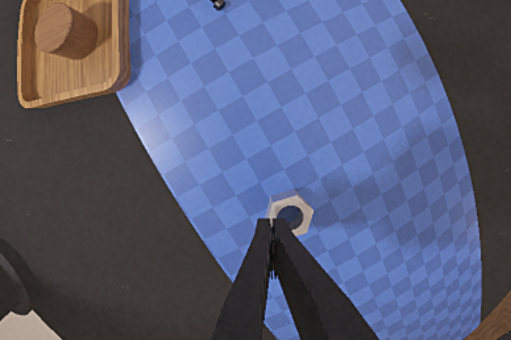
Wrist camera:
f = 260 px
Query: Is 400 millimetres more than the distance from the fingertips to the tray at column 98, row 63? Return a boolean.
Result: True
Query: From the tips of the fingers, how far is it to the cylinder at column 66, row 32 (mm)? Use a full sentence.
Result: The gap between the jaw tips and the cylinder at column 66, row 32 is about 163 millimetres.
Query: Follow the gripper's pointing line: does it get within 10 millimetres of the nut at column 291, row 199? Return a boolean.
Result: False
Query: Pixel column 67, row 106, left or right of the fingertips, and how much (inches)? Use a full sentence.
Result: I need to move sideways to line up with pixel column 67, row 106, and the move is 5.6 inches left.
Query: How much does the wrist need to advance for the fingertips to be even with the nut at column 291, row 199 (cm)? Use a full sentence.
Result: Along where the gripper points, the separation between its tips and the nut at column 291, row 199 is 1.6 centimetres.
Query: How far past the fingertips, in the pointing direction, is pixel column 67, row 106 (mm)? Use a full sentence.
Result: Along the gripper's pointing direction, pixel column 67, row 106 lies ahead of the fingertips by 28 millimetres.
